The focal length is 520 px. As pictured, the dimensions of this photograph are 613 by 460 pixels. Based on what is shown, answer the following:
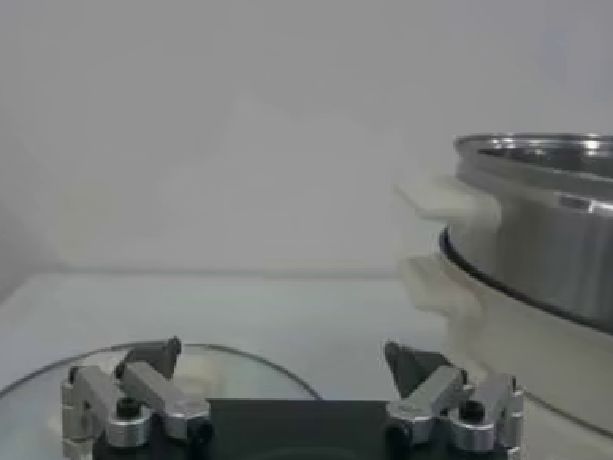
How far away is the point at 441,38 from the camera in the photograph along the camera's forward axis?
624 millimetres

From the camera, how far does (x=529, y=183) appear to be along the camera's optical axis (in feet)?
0.944

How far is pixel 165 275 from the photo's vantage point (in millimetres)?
687

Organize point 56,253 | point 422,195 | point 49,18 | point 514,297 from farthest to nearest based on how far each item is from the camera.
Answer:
point 56,253 → point 49,18 → point 422,195 → point 514,297

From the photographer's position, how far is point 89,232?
65.6 centimetres

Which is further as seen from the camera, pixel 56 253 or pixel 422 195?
pixel 56 253

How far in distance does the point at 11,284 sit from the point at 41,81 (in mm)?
275

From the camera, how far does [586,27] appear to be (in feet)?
2.112

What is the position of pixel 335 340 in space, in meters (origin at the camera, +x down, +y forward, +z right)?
(0.116, 0.556, 0.029)

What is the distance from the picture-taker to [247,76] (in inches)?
24.17

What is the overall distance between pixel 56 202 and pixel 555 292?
57.7cm

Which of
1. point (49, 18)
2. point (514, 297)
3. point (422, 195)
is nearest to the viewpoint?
point (514, 297)

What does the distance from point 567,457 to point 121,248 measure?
54.4cm

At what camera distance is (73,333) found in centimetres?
54.6

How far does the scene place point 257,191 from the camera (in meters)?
0.659

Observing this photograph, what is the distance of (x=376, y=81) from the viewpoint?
63.1cm

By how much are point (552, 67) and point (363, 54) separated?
0.231m

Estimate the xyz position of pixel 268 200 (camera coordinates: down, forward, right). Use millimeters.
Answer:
(-37, 664, -50)

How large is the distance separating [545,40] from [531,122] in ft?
0.316

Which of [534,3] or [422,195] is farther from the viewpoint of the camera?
[534,3]

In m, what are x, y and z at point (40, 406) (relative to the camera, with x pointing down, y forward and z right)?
(0.152, 0.431, -0.230)

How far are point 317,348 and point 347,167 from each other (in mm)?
238

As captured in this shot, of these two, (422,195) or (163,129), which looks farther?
(163,129)
